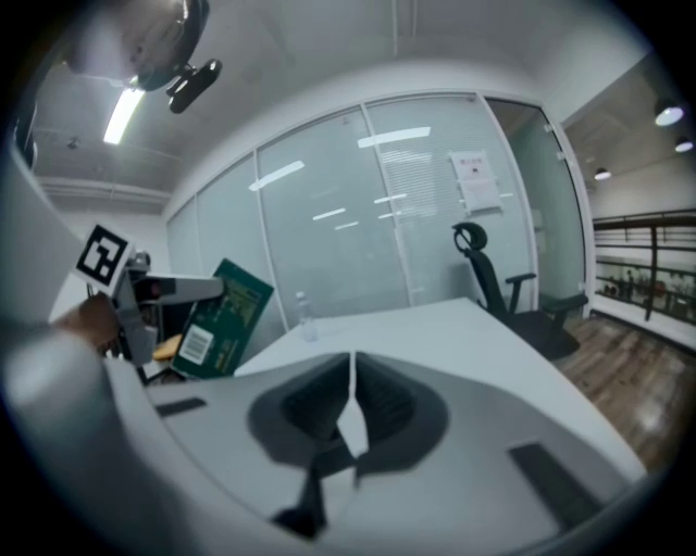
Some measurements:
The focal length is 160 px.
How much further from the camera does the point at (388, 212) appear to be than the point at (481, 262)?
About 49.4 cm.
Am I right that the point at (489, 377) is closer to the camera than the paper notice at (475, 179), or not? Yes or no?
Yes.
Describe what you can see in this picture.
A fisheye view looks past a gripper's closed jaws over a white table with a clear plastic bottle on it. At the left, another gripper with a black-and-white square marker is by a dark green box with a white barcode label. Behind the table are frosted glass panels with paper posted on them, and a black office chair stands at the right.
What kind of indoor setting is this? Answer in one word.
Office
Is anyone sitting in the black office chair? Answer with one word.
No
